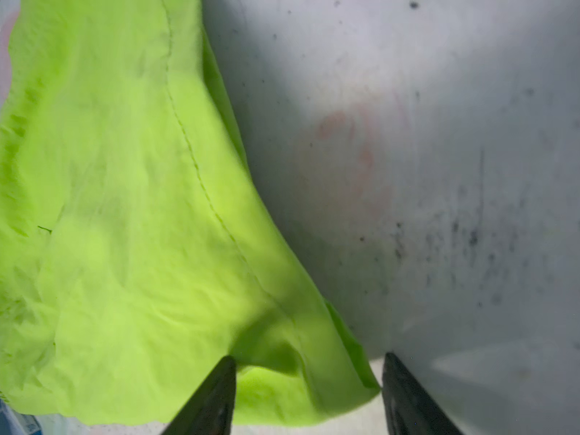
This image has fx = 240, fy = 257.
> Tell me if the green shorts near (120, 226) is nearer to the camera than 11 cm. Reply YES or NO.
NO.
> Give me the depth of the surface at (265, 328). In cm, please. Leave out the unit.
9.2
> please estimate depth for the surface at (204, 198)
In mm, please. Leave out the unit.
92
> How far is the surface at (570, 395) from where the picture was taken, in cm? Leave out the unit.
6.4
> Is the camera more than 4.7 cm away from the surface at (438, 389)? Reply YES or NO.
YES.
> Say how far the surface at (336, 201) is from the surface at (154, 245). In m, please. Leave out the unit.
0.078
